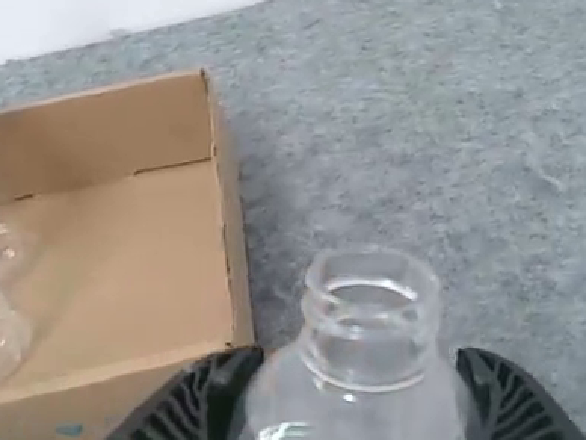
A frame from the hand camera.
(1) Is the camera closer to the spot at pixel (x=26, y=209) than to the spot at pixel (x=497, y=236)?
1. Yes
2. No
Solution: 2
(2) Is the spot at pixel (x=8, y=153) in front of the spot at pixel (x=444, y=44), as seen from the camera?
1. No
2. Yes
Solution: 2
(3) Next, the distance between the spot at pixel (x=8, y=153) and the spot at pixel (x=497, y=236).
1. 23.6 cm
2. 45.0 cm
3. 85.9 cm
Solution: 1
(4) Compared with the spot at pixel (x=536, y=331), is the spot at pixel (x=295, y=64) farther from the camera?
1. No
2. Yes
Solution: 2
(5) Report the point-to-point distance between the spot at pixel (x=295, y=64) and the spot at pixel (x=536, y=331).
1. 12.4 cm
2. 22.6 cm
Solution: 2
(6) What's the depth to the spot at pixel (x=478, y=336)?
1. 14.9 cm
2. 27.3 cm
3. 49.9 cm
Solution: 2
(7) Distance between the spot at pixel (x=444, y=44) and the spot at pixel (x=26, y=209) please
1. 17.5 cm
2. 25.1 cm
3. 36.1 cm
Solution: 2
